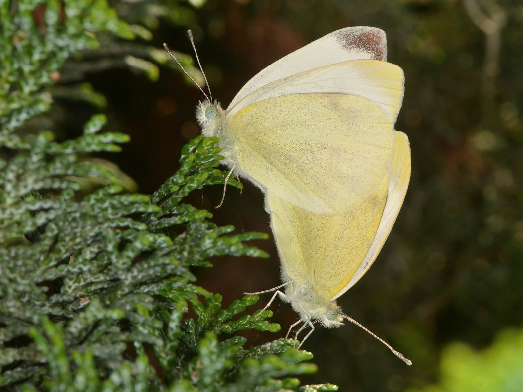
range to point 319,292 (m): 0.11
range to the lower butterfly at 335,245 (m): 0.11
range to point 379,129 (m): 0.11
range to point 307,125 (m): 0.11
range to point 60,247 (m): 0.07
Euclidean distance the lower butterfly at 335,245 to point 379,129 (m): 0.02
